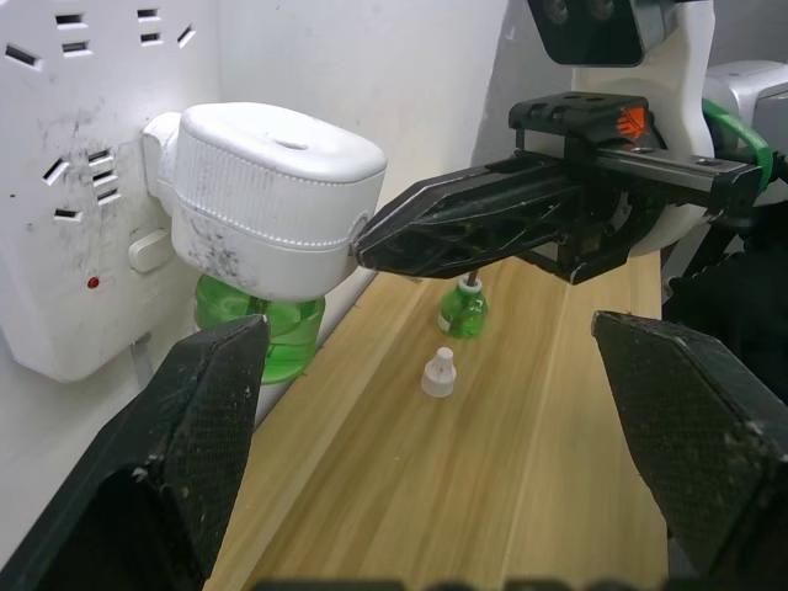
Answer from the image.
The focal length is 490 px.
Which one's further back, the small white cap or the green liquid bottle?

The small white cap lies farther out.

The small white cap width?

2.6 centimetres wide.

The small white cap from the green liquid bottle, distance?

Roughly 28.6 centimetres.

